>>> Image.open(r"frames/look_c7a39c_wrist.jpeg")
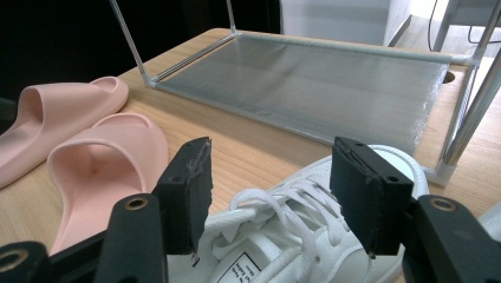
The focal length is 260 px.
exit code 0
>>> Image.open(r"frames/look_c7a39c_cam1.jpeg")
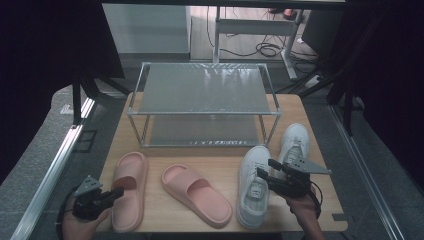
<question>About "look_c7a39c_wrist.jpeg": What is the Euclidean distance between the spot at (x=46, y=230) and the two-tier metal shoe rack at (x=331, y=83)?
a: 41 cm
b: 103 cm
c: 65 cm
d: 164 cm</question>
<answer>a: 41 cm</answer>
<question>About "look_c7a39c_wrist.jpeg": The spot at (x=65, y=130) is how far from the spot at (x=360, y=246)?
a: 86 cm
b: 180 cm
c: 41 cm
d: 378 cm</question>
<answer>c: 41 cm</answer>
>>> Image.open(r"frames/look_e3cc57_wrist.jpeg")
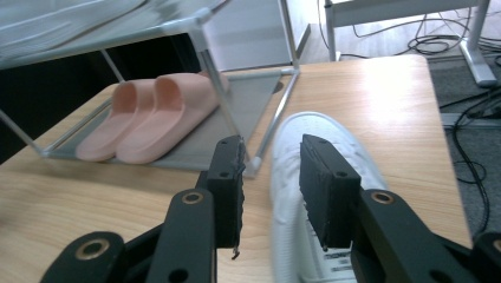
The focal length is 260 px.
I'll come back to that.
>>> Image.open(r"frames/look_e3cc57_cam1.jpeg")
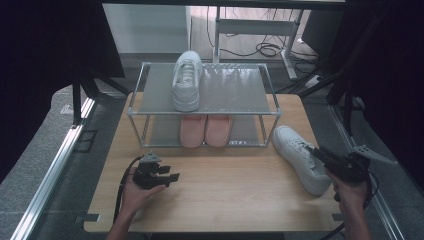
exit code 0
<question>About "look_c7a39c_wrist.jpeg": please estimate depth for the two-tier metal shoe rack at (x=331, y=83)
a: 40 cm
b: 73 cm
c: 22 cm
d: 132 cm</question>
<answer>a: 40 cm</answer>
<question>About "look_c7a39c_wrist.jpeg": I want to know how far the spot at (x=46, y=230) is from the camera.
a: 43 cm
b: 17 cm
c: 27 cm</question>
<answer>c: 27 cm</answer>
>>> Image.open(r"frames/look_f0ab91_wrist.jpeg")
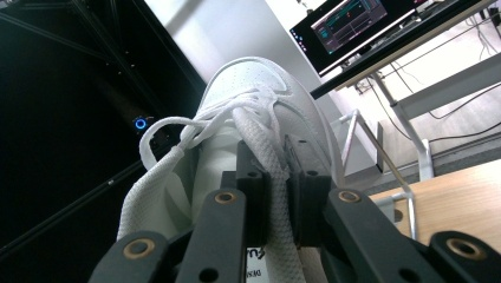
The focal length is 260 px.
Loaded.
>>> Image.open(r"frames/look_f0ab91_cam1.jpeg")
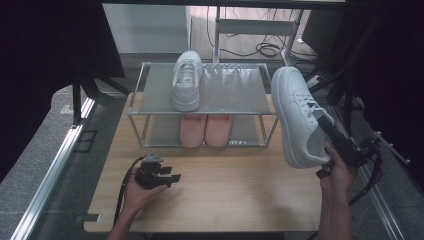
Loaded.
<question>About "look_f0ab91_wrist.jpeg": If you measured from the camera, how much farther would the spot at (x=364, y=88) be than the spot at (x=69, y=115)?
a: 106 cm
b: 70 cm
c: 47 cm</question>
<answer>a: 106 cm</answer>
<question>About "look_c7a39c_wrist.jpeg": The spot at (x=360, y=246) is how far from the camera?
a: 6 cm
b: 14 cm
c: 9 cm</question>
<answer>b: 14 cm</answer>
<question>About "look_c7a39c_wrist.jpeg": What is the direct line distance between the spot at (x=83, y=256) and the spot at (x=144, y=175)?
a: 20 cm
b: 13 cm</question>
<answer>a: 20 cm</answer>
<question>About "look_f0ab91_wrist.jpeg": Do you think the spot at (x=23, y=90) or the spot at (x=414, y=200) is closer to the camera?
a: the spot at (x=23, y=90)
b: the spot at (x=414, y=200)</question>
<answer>b: the spot at (x=414, y=200)</answer>
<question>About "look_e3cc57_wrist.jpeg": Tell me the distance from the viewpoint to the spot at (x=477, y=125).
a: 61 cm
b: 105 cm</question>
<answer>b: 105 cm</answer>
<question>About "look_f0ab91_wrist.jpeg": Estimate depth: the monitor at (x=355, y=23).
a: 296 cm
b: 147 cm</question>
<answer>b: 147 cm</answer>
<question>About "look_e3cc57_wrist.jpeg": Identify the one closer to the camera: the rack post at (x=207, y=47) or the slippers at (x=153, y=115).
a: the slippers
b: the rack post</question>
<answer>b: the rack post</answer>
